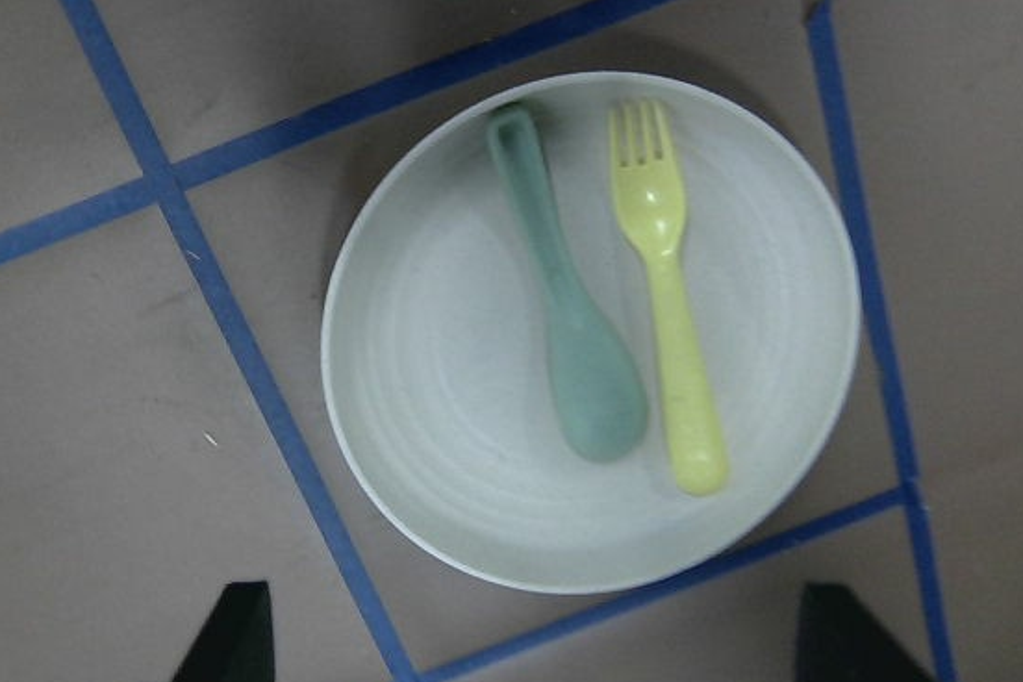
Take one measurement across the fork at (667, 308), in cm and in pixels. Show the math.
Real size ≈ 14.9 cm
Opposite edges: (634, 108), (699, 496)
Apparent size = sqrt((699 - 634)^2 + (496 - 108)^2) = 393 px
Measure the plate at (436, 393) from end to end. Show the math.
Real size ≈ 19.7 cm
Opposite edges: (323, 332), (858, 332)
Apparent size = 858 - 323 = 535 px
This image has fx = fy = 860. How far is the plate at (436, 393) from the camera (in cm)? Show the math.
Depth = focal length * real size / apparent size = 860 * 19.7 / 535 = 31.7 cm
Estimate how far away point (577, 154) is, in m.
0.29
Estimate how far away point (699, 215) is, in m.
0.31
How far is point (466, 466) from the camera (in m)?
0.32
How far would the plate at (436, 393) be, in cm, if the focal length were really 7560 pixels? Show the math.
Depth = focal length * real size / apparent size = 7560 * 19.7 / 535 = 278.4 cm
